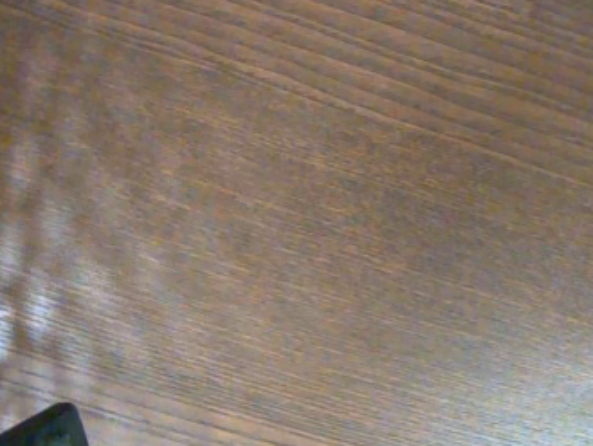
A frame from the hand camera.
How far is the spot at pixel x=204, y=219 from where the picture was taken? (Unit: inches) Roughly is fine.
10 inches
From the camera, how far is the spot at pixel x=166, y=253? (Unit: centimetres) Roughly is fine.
26 centimetres
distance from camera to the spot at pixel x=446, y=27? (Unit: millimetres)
213 millimetres
